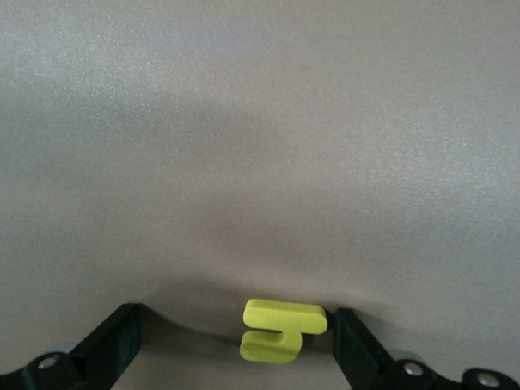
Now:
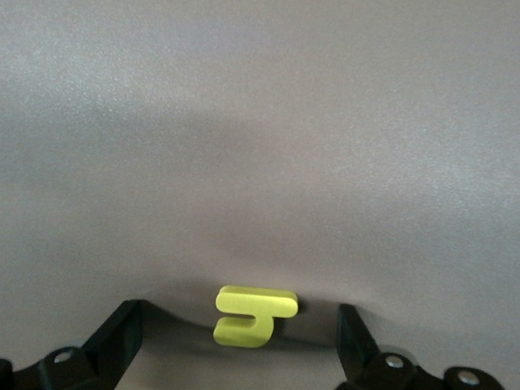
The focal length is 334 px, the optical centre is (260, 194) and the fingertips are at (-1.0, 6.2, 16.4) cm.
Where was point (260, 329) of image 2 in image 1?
[288, 345]
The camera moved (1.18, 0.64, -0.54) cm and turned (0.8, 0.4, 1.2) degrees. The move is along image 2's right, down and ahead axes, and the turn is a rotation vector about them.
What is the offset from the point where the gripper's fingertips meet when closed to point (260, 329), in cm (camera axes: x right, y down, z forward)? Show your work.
Match in image 1: (288, 345)
Lens distortion: small
Without the rotation = (288, 345) rotated by (-0.8, -0.4, -1.2) degrees = (289, 350)
Shift in x = 289 - 260 = 29 px
Pixels from centre = 289 - 260 = 29 px
Depth = (focal length × move right - pixels from centre × move ahead) / shift = (334 × 1.18 - 29 × (-0.54)) / 29 = (394.12 - (-15.66)) / 29 = 409.78 / 29 = 14.1 cm
Right of the camera = (x - centre x) × depth / focal length = (260 - 260) × 14.1 / 334 = 0.0 cm
Down from the camera = (y - centre y) × depth / focal length = (329 - 194) × 14.1 / 334 = 5.7 cm
Offset = (right, down, depth) - fingertips = (0.0, 5.7, 14.1) - (-1.0, 6.2, 16.4) = (1.0, -0.5, -2.3) cm
Between the fingers? yes
